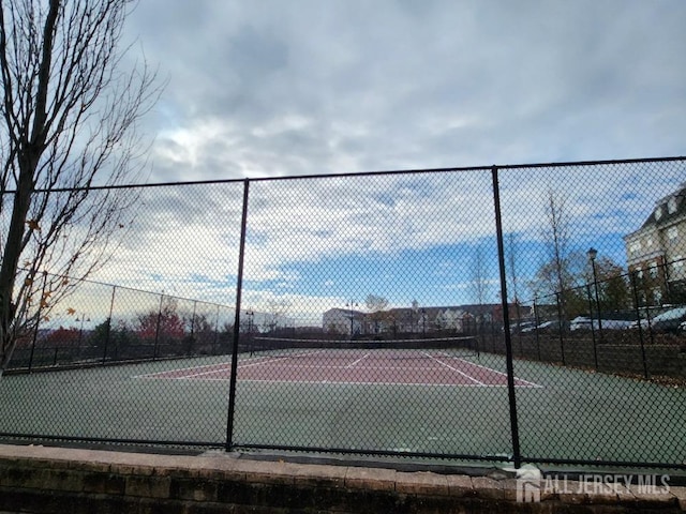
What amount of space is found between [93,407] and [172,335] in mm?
9765

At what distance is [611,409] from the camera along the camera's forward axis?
6164 mm

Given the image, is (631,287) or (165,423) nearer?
(165,423)

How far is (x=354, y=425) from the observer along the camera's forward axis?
5.37m

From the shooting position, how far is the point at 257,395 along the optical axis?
26.5 ft

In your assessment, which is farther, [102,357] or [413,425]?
[102,357]

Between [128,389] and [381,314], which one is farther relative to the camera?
[128,389]

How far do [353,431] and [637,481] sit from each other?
3.14m

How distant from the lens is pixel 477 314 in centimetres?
782

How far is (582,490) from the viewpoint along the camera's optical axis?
2.59 meters

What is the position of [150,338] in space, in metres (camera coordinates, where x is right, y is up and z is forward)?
(-7.55, -3.22, 14.78)

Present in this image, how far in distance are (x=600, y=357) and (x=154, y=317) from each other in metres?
14.9

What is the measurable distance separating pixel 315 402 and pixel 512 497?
5.08 m

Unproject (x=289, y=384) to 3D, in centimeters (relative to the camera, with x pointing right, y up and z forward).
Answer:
(-139, -336, 987)

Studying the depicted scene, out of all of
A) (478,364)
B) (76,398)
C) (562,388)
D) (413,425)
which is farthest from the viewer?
(478,364)

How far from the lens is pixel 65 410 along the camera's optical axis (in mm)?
6285

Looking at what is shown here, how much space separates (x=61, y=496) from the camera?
3.01m

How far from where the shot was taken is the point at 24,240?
10.4 feet

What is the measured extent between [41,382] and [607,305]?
15.4 m

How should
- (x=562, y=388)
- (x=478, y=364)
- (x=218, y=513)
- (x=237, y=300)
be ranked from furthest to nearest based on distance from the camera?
(x=478, y=364)
(x=562, y=388)
(x=237, y=300)
(x=218, y=513)

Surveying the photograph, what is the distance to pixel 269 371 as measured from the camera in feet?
43.0

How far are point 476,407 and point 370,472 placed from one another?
15.2 ft

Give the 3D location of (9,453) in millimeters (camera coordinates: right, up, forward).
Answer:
(-2812, -1656, 3170)
